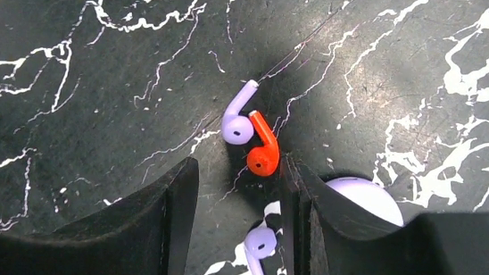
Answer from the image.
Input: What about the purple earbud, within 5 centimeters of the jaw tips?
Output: yep
